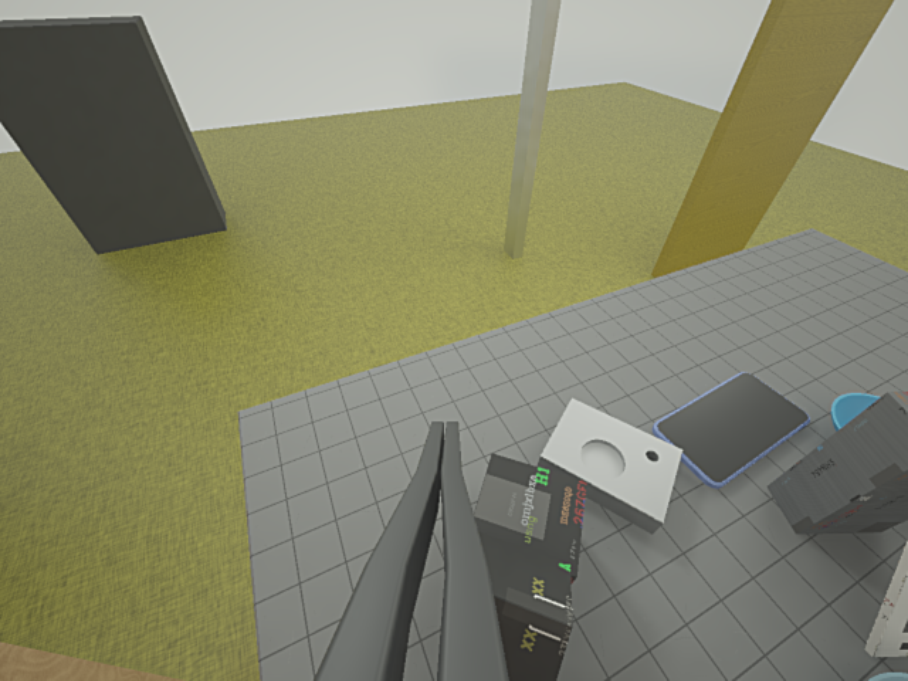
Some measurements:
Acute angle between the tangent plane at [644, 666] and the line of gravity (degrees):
90
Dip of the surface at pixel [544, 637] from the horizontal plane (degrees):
54
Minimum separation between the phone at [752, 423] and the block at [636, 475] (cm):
0.7
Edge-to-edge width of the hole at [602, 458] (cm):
3.5
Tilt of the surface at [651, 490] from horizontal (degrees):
0
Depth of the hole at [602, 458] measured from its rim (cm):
0.5
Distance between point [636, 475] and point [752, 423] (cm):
14.3
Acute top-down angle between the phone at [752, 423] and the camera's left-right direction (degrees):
29
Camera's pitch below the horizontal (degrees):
45
